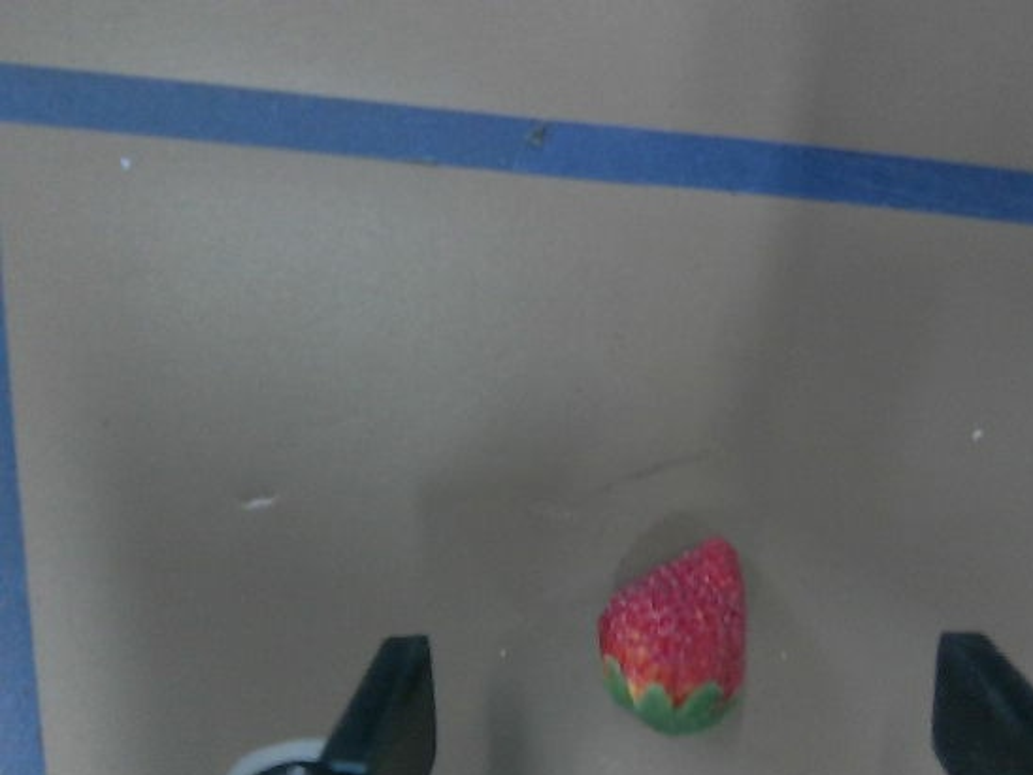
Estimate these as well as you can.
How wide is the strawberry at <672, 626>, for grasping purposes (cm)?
The strawberry at <672, 626>: about 2.9 cm.
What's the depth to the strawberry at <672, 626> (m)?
That's 0.171 m.
